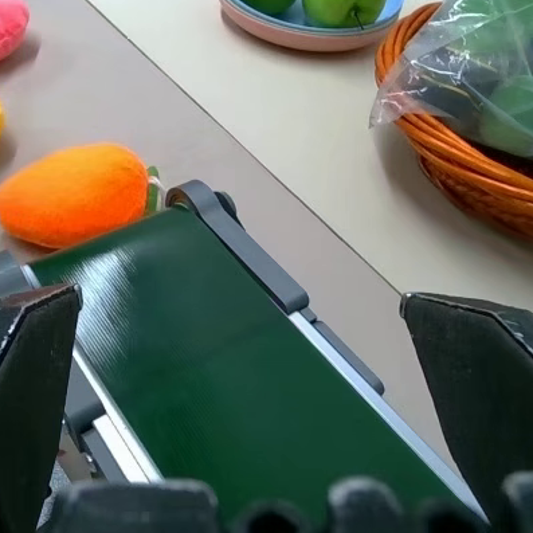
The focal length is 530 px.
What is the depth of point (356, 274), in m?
0.320
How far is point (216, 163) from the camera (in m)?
0.382
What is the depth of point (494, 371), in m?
0.074
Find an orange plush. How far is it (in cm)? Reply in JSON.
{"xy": [81, 194], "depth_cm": 29.1}
